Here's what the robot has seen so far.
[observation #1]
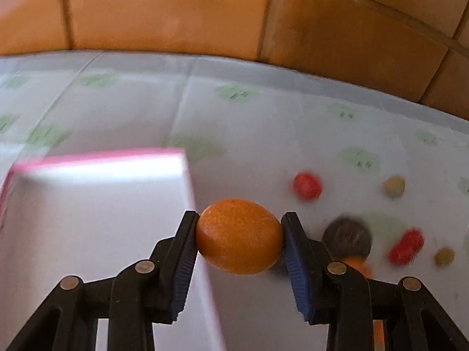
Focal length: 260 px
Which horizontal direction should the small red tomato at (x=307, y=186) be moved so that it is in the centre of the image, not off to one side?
left
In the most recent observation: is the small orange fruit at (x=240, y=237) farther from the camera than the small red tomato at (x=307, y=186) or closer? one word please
closer
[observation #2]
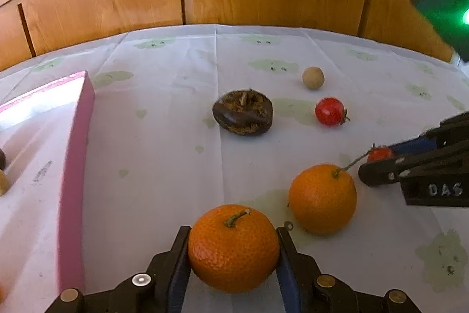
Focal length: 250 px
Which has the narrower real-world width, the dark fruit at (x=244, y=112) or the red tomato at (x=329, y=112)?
the red tomato
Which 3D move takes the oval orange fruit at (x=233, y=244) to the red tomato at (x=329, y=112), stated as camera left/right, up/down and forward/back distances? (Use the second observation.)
right by 8.7 centimeters / up by 7.8 centimeters / forward by 11.8 centimeters
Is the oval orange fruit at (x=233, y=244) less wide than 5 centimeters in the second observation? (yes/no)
yes
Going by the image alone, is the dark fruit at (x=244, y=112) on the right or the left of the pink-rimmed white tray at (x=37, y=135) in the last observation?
right
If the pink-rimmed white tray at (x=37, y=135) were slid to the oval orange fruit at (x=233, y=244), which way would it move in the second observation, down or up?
down
